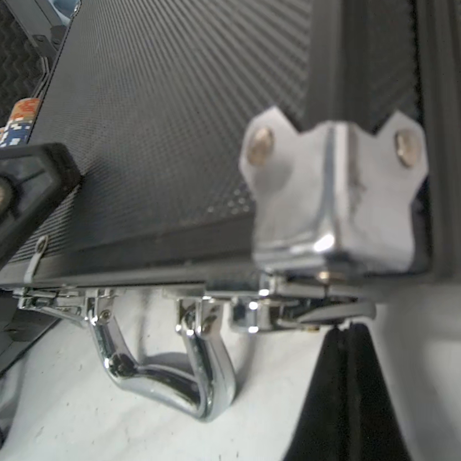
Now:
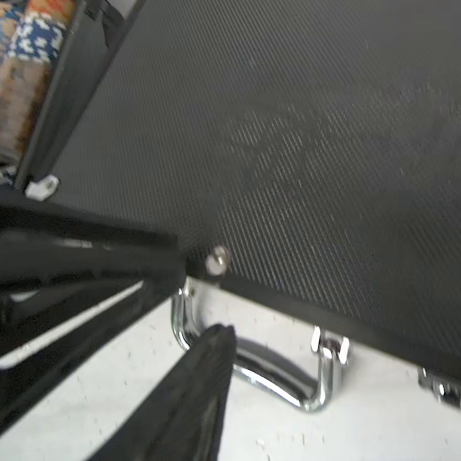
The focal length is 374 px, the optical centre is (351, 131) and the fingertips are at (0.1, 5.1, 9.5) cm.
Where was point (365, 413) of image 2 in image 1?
[275, 403]
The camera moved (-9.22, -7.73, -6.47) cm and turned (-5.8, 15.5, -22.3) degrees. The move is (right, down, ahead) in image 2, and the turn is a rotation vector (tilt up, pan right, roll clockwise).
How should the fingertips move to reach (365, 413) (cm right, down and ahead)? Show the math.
In image 1: (275, 403)
Lens distortion: small
Without the rotation = (275, 403) rotated by (5.8, -15.5, 22.3) degrees = (70, 310)
Disparity in x = 70 - 365 = -295 px
Pixels from centre = 70 - 351 = -281 px
Depth = (focal length * move right - pixels from centre * move ahead) / disparity = (374 * (-9.22) - (-281) * (-6.47)) / (-295) = (-3448.28 - 1818.07) / (-295) = -5266.35 / (-295) = 17.9 cm
Right of the camera ≈ 0.7 cm
Down from the camera ≈ 12.6 cm
Offset = (right, down, depth) - fingertips = (0.7, 12.6, 17.9) - (0.1, 5.1, 9.5) = (0.6, 7.5, 8.4) cm
Between the fingers? no
